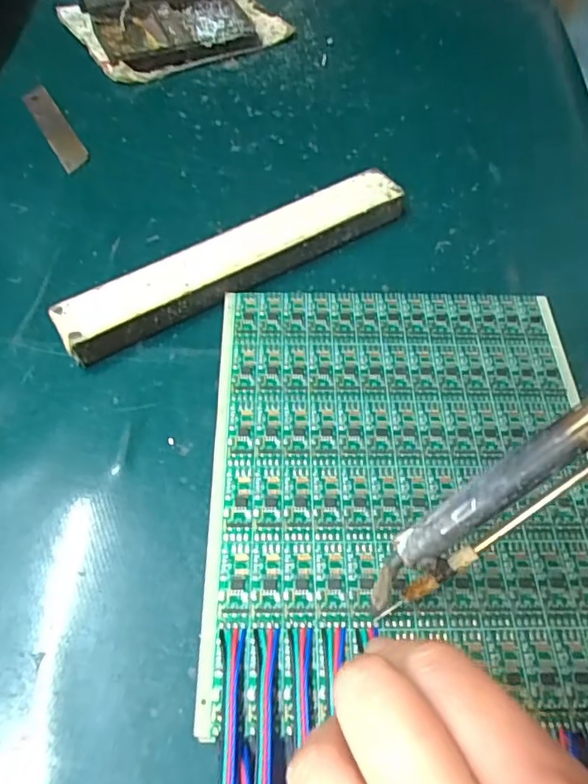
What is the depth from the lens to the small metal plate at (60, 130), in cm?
37.8
